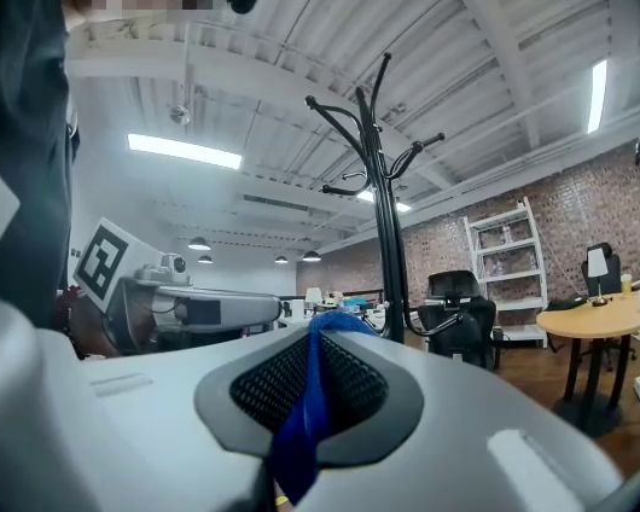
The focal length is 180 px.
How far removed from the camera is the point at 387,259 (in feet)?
1.205

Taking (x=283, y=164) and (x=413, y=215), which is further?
(x=413, y=215)

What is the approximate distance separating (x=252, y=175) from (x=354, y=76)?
2211 millimetres

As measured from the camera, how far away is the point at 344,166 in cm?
268.7

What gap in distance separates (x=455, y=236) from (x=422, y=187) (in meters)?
1.189

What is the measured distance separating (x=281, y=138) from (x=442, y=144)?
7.549ft

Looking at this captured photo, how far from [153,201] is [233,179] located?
8.324 feet

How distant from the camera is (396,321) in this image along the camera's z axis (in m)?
0.344

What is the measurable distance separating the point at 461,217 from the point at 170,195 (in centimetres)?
597.0

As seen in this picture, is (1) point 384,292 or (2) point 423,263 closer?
(1) point 384,292

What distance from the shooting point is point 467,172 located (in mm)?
2679

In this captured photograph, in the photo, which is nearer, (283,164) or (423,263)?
(283,164)

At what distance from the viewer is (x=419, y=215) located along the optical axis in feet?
12.027

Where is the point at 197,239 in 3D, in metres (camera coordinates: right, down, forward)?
(-2.709, -0.319, 3.561)

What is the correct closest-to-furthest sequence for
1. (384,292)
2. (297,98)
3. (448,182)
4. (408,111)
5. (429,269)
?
(384,292)
(297,98)
(408,111)
(448,182)
(429,269)

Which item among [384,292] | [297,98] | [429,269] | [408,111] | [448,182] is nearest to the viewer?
[384,292]

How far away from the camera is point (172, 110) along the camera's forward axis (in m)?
0.926

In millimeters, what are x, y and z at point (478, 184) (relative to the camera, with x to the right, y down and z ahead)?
(2821, -1203, 2473)

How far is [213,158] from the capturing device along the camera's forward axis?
1.504 meters

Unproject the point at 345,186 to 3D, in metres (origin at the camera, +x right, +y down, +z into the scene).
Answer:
(0.507, -1.337, 3.340)

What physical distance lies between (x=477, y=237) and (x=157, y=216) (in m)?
7.105

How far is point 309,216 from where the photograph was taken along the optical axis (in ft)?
13.396

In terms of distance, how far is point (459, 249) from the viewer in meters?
2.950
